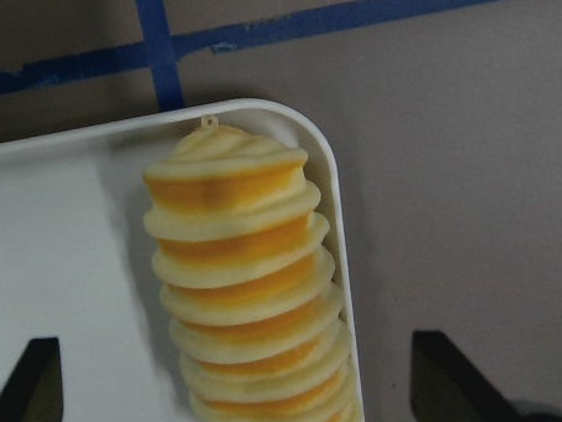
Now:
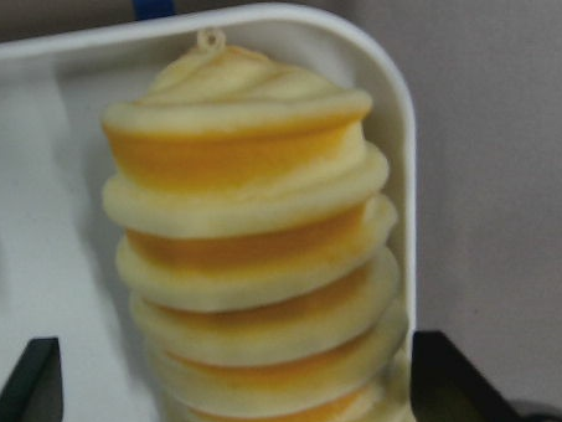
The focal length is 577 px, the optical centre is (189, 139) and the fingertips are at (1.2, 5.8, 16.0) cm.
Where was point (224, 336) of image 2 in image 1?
[224, 305]
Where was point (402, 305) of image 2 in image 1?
[339, 287]
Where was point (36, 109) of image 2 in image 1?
[94, 171]
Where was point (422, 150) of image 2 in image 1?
[344, 186]
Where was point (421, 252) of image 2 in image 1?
[352, 256]
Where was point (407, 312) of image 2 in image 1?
[344, 295]
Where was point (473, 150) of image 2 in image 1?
[378, 185]
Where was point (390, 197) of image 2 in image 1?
[324, 215]
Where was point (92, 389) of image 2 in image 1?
[127, 375]
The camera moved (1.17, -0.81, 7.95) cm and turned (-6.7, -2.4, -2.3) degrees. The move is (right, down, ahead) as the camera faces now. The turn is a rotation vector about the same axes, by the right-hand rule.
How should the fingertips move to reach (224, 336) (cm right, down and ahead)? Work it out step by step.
Same point in image 1: (224, 305)
Lens distortion: small
Corrected for the turn = (224, 305) rotated by (6.7, 2.4, 2.3) degrees = (242, 236)
Shift in y = 236 - 336 = -100 px
Pixels from centre = 236 - 139 = 97 px
Depth = (focal length * move down - pixels from centre * move ahead) / shift = (577 * (-0.81) - 97 * 7.95) / (-100) = (-467.37 - 771.15) / (-100) = -1238.52 / (-100) = 12.4 cm
Right of the camera = (x - centre x) * depth / focal length = (224 - 189) * 12.4 / 577 = 0.8 cm
Down from the camera = (y - centre y) * depth / focal length = (336 - 139) * 12.4 / 577 = 4.2 cm
Offset = (right, down, depth) - fingertips = (0.8, 4.2, 12.4) - (1.2, 5.8, 16.0) = (-0.4, -1.6, -3.6) cm
Between the fingers? no
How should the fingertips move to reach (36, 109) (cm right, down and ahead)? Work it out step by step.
Same point in image 1: (94, 171)
Lens distortion: small
Corrected for the turn = (94, 171) rotated by (6.7, 2.4, 2.3) degrees = (119, 100)
Shift in x = 119 - 36 = 83 px
Pixels from centre = 119 - 189 = -70 px
Depth = (focal length * move right - pixels from centre * move ahead) / shift = (577 * 1.17 - (-70) * 7.95) / 83 = (675.09 - (-556.5)) / 83 = 1231.59 / 83 = 14.8 cm
Right of the camera = (x - centre x) * depth / focal length = (36 - 189) * 14.8 / 577 = -3.9 cm
Down from the camera = (y - centre y) * depth / focal length = (109 - 139) * 14.8 / 577 = -0.8 cm
Offset = (right, down, depth) - fingertips = (-3.9, -0.8, 14.8) - (1.2, 5.8, 16.0) = (-5.1, -6.6, -1.2) cm
Between the fingers? no
